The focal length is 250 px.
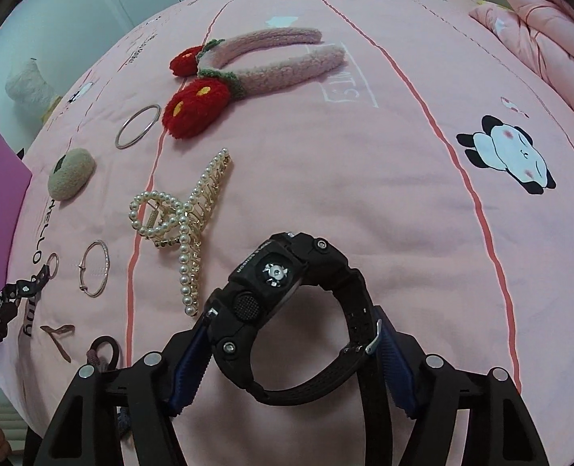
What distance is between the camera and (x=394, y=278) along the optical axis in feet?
0.404

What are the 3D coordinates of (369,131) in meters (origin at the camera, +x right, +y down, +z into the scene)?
(0.060, -0.077, 0.167)

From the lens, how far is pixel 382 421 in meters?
0.076

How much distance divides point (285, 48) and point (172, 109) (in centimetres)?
17.2

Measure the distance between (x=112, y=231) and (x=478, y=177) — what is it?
11.72 inches

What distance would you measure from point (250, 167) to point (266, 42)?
222 millimetres

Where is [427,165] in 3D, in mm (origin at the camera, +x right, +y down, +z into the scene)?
(97, -49, 148)

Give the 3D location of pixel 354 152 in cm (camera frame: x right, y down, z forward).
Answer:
(4.6, -5.6, 16.0)

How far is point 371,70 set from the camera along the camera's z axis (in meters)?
0.205

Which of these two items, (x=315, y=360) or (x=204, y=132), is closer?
(x=315, y=360)

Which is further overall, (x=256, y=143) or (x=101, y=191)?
(x=101, y=191)

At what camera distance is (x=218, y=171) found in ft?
0.541

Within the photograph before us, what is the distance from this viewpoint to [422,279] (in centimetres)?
12.0

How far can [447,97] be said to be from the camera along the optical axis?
0.178 metres

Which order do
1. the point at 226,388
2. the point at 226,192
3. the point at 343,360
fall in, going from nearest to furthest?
the point at 343,360
the point at 226,388
the point at 226,192

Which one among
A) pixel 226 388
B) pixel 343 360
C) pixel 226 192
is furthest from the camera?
pixel 226 192

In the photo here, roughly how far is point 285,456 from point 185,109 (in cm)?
25.0

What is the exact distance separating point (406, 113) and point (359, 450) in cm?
23.7

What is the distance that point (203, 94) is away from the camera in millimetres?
178

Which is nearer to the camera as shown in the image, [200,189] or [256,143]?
[200,189]

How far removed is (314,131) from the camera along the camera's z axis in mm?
174

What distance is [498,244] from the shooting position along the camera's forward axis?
11.7 centimetres

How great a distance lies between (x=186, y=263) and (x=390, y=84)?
231 mm
